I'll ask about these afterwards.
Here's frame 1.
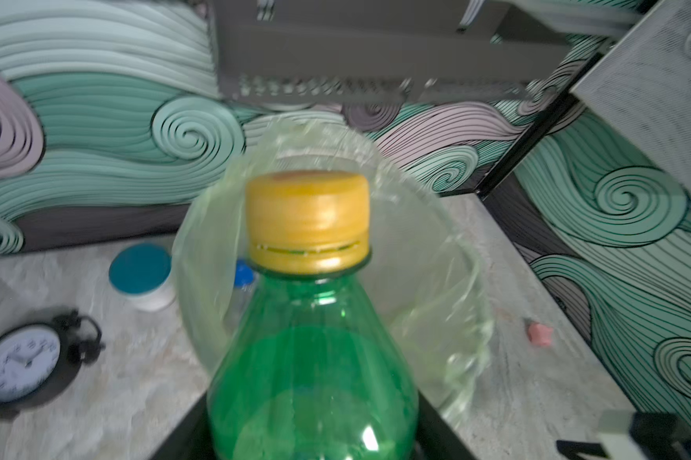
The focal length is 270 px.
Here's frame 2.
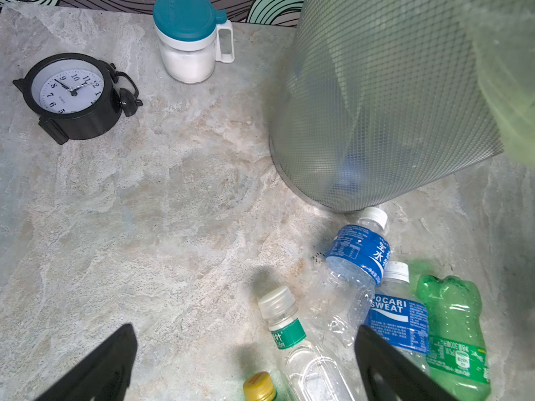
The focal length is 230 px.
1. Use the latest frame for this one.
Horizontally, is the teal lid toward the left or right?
left
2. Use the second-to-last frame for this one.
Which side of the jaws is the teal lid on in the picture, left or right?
left
